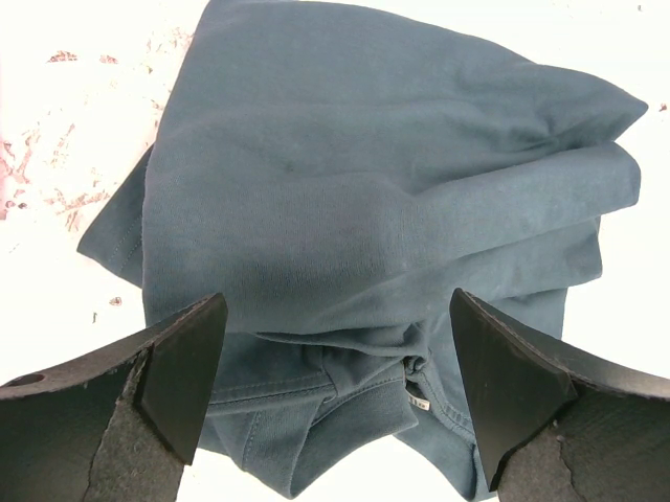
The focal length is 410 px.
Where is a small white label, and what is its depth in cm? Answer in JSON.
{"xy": [420, 403], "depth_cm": 21.2}
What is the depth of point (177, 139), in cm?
16.8
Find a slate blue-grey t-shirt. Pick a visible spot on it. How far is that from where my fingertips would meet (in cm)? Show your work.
Where the fingertips would meet: pixel (336, 303), depth ≈ 14.9 cm
Slate blue-grey t-shirt: pixel (354, 164), depth ≈ 20.1 cm
Ahead = object depth - fingertip depth = 20.1 - 14.9 = 5.2 cm
Right of the fingertips ≈ 0.8 cm
Down from the fingertips ≈ -6.1 cm
Total distance = √(ahead² + right² + down²) = √(5.2² + 0.8² + (-6.1)²) = 8.1 cm
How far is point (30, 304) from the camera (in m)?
0.184
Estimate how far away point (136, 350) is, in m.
0.092
